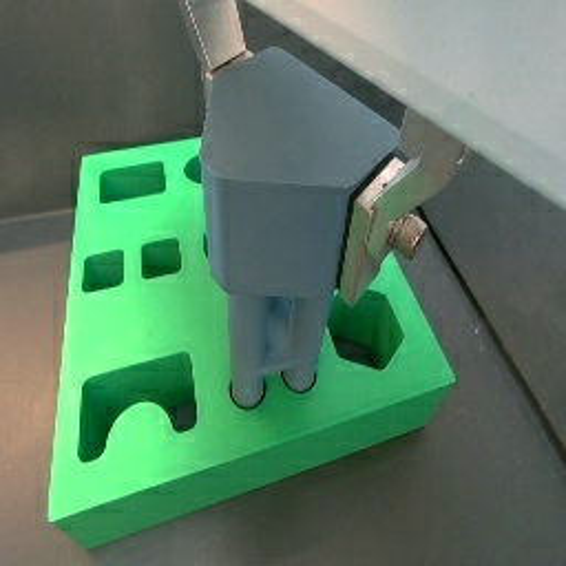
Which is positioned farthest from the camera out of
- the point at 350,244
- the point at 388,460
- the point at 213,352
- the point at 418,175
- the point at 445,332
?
the point at 445,332

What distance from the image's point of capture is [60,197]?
331 millimetres

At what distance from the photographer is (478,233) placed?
0.32 m

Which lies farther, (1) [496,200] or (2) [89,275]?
(1) [496,200]

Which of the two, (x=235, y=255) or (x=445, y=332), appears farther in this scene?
(x=445, y=332)

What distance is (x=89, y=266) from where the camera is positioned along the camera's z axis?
246 mm

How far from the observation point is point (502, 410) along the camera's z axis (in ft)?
0.86

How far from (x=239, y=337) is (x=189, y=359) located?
0.07 metres

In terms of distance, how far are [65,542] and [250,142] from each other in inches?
8.19

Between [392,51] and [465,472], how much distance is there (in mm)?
237

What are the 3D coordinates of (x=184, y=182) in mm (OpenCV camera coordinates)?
(-78, -64, 292)

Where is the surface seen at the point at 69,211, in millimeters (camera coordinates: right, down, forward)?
(-204, -53, 337)

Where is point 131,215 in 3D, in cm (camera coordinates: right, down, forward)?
(-11.3, -3.9, 26.8)

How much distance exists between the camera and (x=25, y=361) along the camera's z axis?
25.5 cm

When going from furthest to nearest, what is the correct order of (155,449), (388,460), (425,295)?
(425,295)
(388,460)
(155,449)

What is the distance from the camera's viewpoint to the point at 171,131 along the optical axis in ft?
1.10

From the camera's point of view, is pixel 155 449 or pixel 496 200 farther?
pixel 496 200

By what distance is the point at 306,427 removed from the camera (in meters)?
0.19

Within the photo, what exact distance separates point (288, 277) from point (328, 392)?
0.309 feet

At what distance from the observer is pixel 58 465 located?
6.85 inches

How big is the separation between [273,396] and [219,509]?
67 millimetres

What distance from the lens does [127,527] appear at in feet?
0.64

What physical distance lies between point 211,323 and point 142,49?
0.20m
